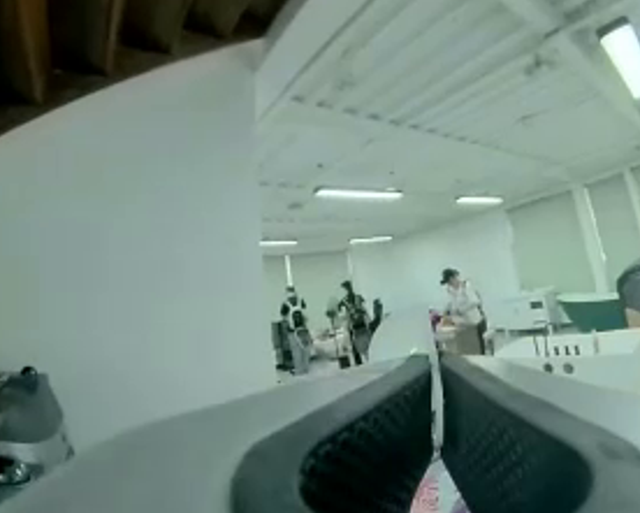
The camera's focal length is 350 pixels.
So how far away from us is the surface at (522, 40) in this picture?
170 cm

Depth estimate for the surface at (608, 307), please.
398 cm

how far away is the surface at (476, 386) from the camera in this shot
9 cm

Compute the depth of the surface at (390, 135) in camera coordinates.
298 cm

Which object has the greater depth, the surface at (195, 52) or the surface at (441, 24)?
the surface at (441, 24)

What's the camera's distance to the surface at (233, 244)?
155 cm

